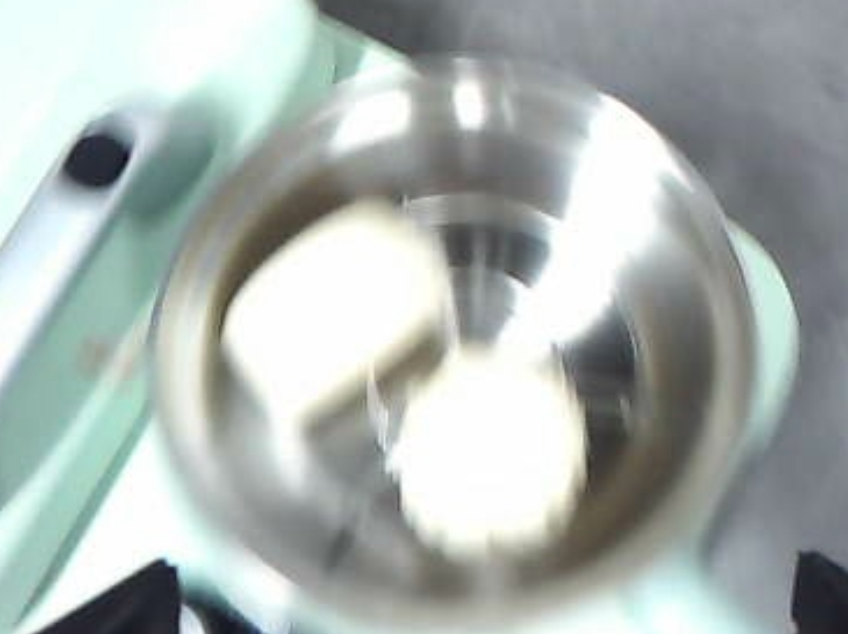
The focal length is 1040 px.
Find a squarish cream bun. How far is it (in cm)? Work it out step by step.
Position in the image: (331, 310)
Endpoints: (247, 382), (420, 238)
Size in pixels = √((420 - 247)² + (382 - 238)²) = 225 px
Real size ≈ 6.2 cm
Distance = focal length · real size / size in pixels = 1040 · 6.2 / 225 = 28.7 cm
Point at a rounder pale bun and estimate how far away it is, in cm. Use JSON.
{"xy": [489, 449], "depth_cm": 28.6}
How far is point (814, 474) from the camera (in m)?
0.397
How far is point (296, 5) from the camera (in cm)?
33.0
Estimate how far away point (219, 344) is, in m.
0.278
